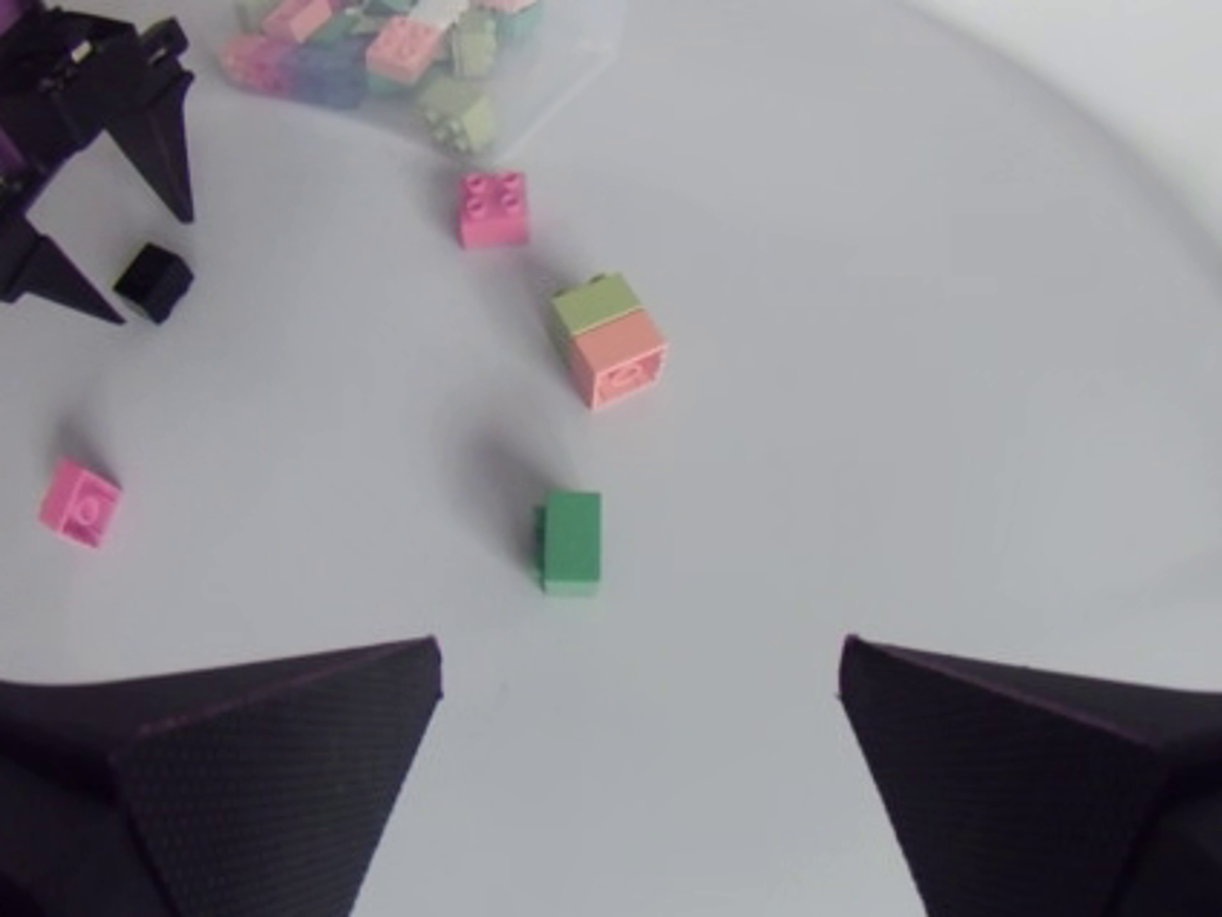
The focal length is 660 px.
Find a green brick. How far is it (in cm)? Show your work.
Location: (569, 540)
Endpoints: (567, 491), (567, 592)
Span in pixels = 592 - 491 = 101 px
True span ≈ 3.4 cm
Depth = focal length · true span / span in pixels = 660 · 3.4 / 101 = 22.2 cm
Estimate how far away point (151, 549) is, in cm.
22.4
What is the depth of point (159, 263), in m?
0.242
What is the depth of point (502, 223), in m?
0.275
